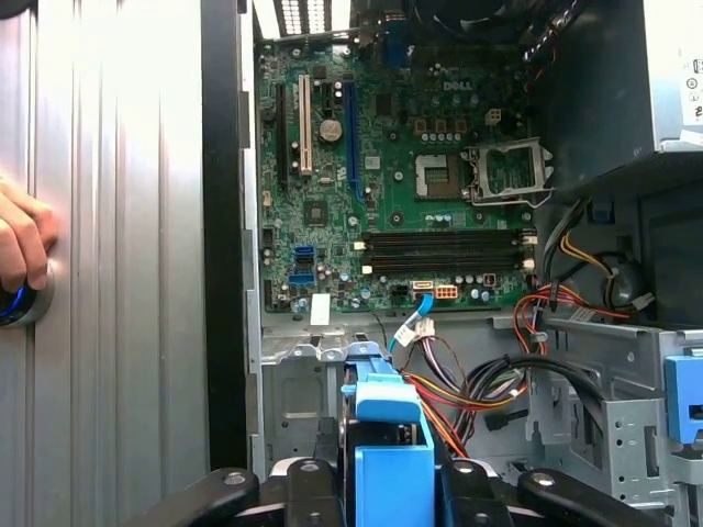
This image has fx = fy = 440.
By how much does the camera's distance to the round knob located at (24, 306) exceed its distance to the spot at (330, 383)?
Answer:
12.3 cm.
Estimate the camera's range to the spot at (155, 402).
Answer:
I'd estimate 39.4 cm.
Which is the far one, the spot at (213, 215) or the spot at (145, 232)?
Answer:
Farther: the spot at (145, 232)
